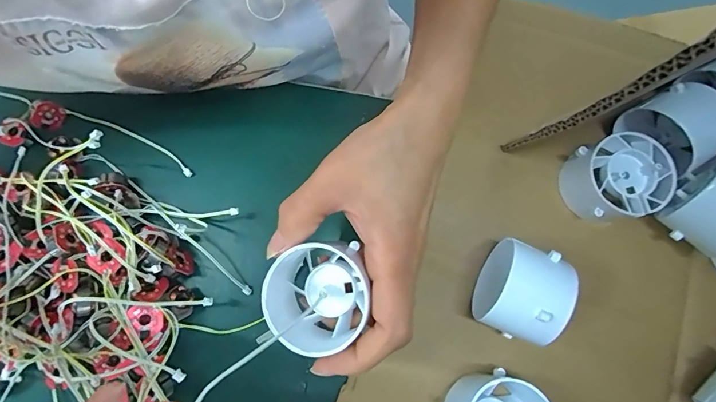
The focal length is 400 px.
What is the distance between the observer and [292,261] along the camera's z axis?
20.9 cm

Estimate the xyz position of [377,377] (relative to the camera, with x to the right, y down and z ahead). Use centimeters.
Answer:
(1.2, 10.5, 24.1)

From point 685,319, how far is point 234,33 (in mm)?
306

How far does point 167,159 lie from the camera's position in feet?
0.915

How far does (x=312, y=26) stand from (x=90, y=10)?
98mm

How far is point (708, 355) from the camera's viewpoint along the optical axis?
0.241m

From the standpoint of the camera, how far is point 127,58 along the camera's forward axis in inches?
7.71

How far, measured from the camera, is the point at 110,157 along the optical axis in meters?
0.279

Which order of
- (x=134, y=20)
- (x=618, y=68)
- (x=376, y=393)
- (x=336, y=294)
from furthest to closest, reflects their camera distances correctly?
(x=618, y=68) > (x=376, y=393) > (x=336, y=294) > (x=134, y=20)

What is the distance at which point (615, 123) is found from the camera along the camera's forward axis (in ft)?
0.834

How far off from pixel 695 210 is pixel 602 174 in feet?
0.172

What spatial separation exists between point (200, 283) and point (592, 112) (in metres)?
0.241

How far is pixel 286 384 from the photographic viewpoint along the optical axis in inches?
9.83

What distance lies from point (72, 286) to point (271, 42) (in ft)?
0.593

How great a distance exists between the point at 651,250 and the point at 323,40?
23.8 centimetres

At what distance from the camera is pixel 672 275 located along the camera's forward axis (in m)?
0.250

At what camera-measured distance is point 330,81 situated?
0.294 m

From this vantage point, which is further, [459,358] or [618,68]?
[618,68]

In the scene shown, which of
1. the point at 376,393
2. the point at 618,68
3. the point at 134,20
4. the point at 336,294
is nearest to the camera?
the point at 134,20

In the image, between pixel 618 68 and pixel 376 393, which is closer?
pixel 376 393

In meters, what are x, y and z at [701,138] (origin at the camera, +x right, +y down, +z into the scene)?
(0.182, -0.033, 0.213)

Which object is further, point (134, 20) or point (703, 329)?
point (703, 329)

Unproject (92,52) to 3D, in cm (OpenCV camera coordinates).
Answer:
(-12.9, -7.2, 19.6)
